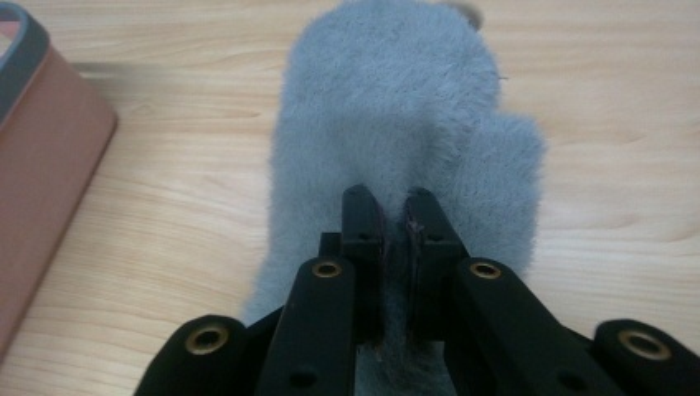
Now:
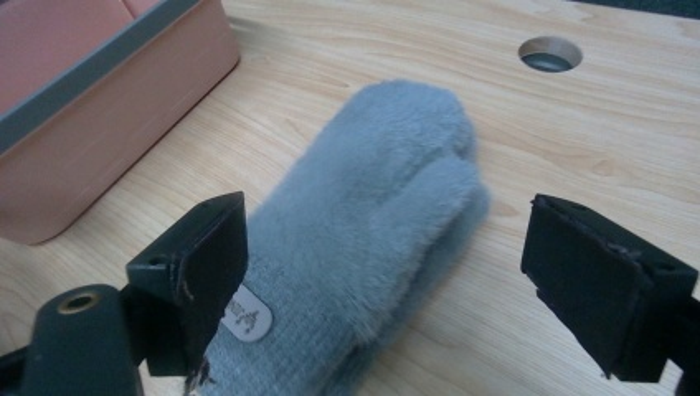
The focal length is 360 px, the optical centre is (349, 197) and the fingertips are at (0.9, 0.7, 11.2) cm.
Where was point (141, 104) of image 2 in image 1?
[11, 225]
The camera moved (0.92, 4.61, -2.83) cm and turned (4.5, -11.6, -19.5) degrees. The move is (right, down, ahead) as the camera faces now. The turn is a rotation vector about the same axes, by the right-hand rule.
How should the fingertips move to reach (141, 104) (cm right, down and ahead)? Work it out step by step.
In image 1: (11, 225)
Lens distortion: small
With the camera's turn undone = (11, 225) rotated by (-4.5, 11.6, 19.5) degrees = (131, 160)
Disparity in y = 160 - 104 = 56 px
Pixels from centre = 160 - 197 = -37 px
Depth = (focal length * move down - pixels from centre * move ahead) / disparity = (360 * 4.61 - (-37) * (-2.83)) / 56 = (1659.6 - 104.71) / 56 = 1554.89 / 56 = 27.8 cm
Right of the camera ~ -16.2 cm
Down from the camera ~ -7.3 cm
Offset = (right, down, depth) - fingertips = (-16.2, -7.3, 27.8) - (0.9, 0.7, 11.2) = (-17.1, -8.0, 16.6) cm
Is that point where the fingertips would close? no
